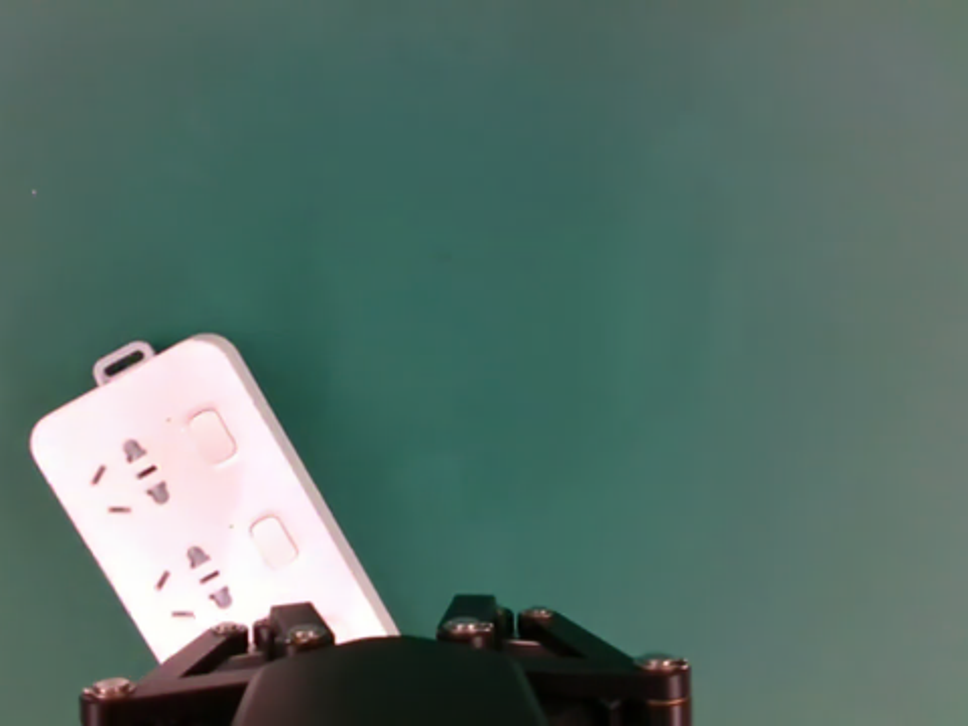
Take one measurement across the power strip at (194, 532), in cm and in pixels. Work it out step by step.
Real size ~ 7.6 cm
Opposite edges: (109, 581), (303, 470)
Size in the image = sqrt((303 - 109)**2 + (581 - 470)**2) = 224 px
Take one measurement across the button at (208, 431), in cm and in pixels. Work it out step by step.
Real size ~ 1.8 cm
Opposite edges: (198, 413), (225, 460)
Size in the image = sqrt((225 - 198)**2 + (460 - 413)**2) = 54 px
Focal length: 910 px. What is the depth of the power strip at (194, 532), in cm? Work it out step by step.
Distance from the camera = focal length * real size / size in the image = 910 * 7.6 / 224 = 30.9 cm
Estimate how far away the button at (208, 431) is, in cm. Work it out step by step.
Distance from the camera = focal length * real size / size in the image = 910 * 1.8 / 54 = 30.3 cm
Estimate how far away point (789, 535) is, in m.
0.349
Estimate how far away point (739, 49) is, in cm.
32.7
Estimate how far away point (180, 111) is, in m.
0.320
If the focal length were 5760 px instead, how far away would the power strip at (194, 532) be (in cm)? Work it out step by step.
Distance from the camera = focal length * real size / size in the image = 5760 * 7.6 / 224 = 195.4 cm
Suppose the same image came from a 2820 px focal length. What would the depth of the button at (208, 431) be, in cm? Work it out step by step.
Distance from the camera = focal length * real size / size in the image = 2820 * 1.8 / 54 = 94.0 cm
